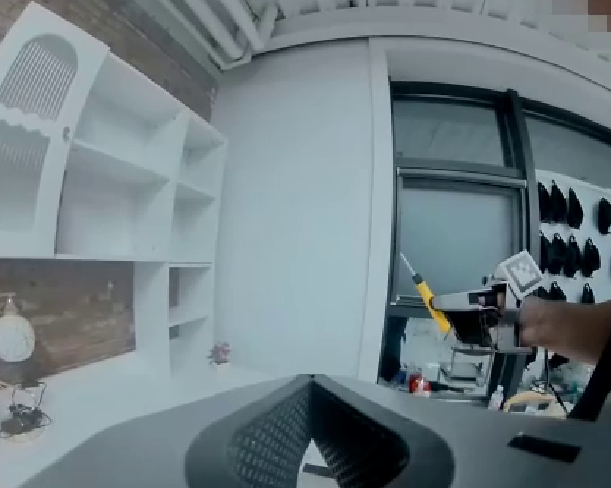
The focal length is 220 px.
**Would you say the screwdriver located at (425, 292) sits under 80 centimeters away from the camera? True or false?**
True.

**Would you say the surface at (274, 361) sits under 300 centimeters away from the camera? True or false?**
True.

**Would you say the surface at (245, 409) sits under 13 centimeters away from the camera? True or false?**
True.

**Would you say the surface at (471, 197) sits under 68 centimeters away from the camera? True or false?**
False.

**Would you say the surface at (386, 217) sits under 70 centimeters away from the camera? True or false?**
False.

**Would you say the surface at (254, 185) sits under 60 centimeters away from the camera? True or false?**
False.

